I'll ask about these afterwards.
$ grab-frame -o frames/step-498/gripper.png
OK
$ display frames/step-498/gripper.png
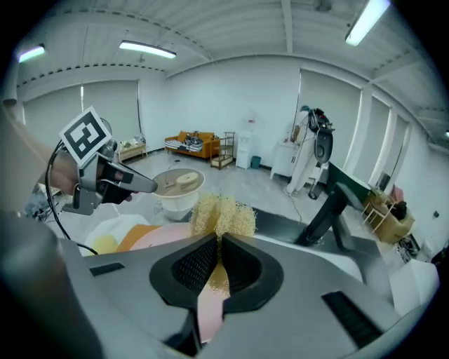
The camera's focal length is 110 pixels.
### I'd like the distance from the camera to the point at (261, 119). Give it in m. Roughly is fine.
2.1 meters.

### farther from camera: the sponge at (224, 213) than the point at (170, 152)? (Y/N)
N.

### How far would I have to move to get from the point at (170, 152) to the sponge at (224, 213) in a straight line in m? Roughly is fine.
3.5 meters.

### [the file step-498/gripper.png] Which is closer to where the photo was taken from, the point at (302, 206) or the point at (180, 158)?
The point at (302, 206).

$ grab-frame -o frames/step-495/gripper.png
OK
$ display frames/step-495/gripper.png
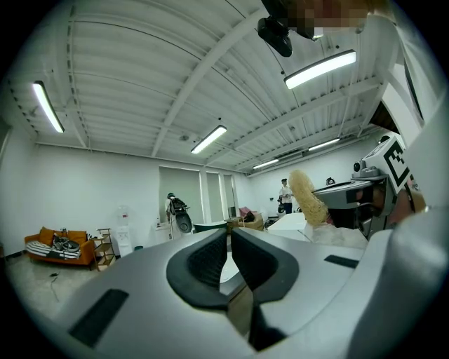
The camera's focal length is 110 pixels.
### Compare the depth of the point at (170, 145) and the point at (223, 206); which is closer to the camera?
The point at (170, 145).

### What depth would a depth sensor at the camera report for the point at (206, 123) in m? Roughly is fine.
2.0 meters.

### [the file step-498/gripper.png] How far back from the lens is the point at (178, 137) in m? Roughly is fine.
3.0 meters.

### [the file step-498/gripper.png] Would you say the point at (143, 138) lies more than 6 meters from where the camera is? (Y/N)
N.

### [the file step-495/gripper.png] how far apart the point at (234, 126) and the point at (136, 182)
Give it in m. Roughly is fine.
2.8 meters.

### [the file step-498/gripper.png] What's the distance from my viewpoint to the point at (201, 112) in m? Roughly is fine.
2.5 meters.

